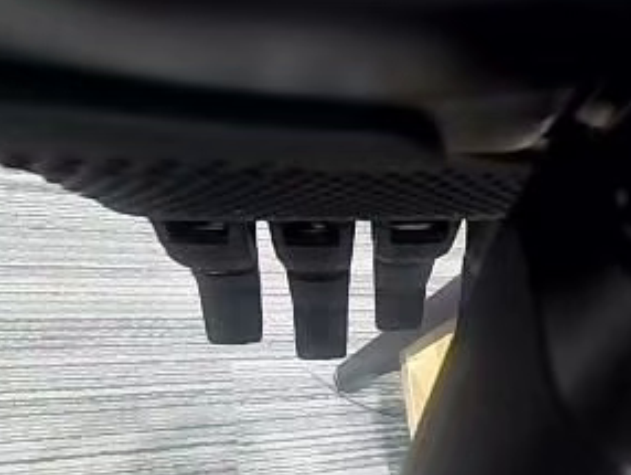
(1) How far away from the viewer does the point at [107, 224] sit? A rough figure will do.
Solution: 59 cm.
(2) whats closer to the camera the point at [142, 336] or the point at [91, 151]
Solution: The point at [91, 151].
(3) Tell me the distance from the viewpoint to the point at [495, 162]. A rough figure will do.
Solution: 8 cm.
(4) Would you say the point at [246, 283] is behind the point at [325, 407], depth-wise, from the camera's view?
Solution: No.
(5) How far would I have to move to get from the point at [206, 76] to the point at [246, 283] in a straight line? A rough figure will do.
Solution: 10 cm.
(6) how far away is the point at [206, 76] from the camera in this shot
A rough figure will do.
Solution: 6 cm.
